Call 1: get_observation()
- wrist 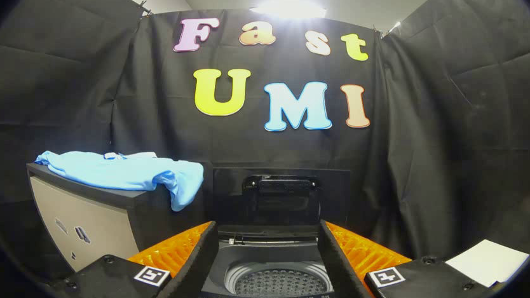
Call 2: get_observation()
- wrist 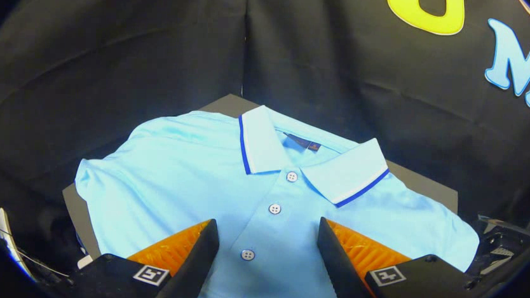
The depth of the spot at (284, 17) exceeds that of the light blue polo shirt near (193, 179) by forty centimetres.
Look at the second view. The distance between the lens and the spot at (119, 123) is fifty-three centimetres.
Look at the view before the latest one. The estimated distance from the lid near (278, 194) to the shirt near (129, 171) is thirty-five centimetres.
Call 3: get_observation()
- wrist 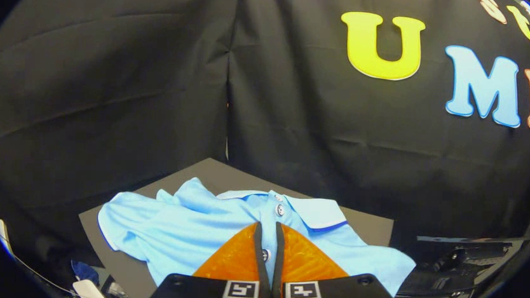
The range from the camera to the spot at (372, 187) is seventy-four centimetres.
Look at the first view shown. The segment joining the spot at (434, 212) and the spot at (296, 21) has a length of one hundred fifty-seven centimetres.
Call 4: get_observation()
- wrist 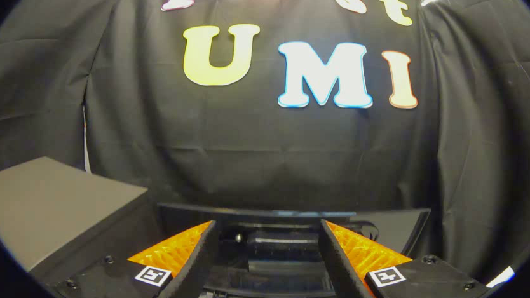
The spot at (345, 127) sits seventy-three centimetres from the camera.
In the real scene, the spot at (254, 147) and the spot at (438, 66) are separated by ninety-eight centimetres, point to point.
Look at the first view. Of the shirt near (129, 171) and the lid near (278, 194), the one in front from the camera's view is the shirt.
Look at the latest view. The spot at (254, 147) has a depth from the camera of seventy-six centimetres.
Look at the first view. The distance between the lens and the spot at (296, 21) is one hundred eighteen centimetres.
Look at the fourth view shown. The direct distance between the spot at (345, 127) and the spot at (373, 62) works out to thirty-five centimetres.
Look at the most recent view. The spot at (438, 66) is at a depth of sixty-five centimetres.
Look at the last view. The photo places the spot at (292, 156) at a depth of seventy-five centimetres.
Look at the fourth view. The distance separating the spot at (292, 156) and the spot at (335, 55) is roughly forty-eight centimetres.
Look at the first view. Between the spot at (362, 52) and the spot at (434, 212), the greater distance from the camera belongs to the spot at (362, 52).
